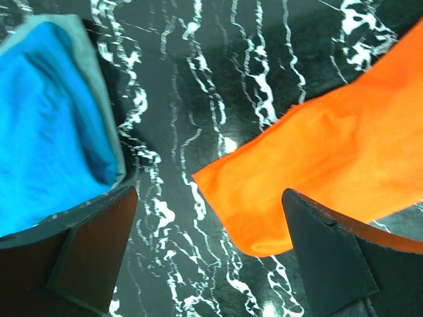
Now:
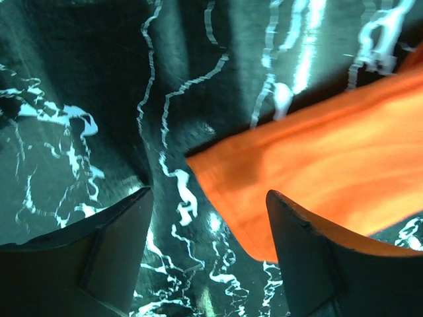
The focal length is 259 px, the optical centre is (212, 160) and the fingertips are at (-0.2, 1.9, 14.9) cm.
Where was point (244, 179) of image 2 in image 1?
[218, 186]
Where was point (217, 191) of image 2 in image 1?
[208, 194]
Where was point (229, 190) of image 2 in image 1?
[213, 193]
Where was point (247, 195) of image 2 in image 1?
[224, 197]
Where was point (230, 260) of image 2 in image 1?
[239, 264]
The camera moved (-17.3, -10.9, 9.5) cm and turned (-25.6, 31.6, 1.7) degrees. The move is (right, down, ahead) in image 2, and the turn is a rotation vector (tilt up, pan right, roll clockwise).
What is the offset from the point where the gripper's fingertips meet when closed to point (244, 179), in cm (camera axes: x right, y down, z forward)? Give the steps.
Same point in image 1: (218, 186)
Lens distortion: small
Without the rotation = (218, 186) rotated by (25.6, -31.6, -1.7) degrees = (52, 60)
Shift in x = 52 - 244 = -192 px
Pixels from centre = 52 - 212 = -160 px
Depth = (focal length * move right - pixels from centre * move ahead) / shift = (259 * (-17.3) - (-160) * 9.5) / (-192) = (-4480.7 - (-1520)) / (-192) = -2960.7 / (-192) = 15.4 cm
Right of the camera = (x - centre x) * depth / focal length = (244 - 212) * 15.4 / 259 = 1.9 cm
Down from the camera = (y - centre y) * depth / focal length = (179 - 160) * 15.4 / 259 = 1.1 cm
Offset = (right, down, depth) - fingertips = (1.9, 1.1, 15.4) - (-0.2, 1.9, 14.9) = (2.1, -0.8, 0.5) cm
Between the fingers? maybe
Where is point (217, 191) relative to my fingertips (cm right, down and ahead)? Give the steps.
Same point in image 1: (208, 194)
Lens distortion: small
Without the rotation = (208, 194) rotated by (25.6, -31.6, -1.7) degrees = (39, 70)
Shift in x = 39 - 217 = -178 px
Pixels from centre = 39 - 212 = -173 px
Depth = (focal length * move right - pixels from centre * move ahead) / shift = (259 * (-17.3) - (-173) * 9.5) / (-178) = (-4480.7 - (-1643.5)) / (-178) = -2837.2 / (-178) = 15.9 cm
Right of the camera = (x - centre x) * depth / focal length = (217 - 212) * 15.9 / 259 = 0.3 cm
Down from the camera = (y - centre y) * depth / focal length = (191 - 160) * 15.9 / 259 = 1.9 cm
Offset = (right, down, depth) - fingertips = (0.3, 1.9, 15.9) - (-0.2, 1.9, 14.9) = (0.5, 0.0, 1.0) cm
Between the fingers? maybe
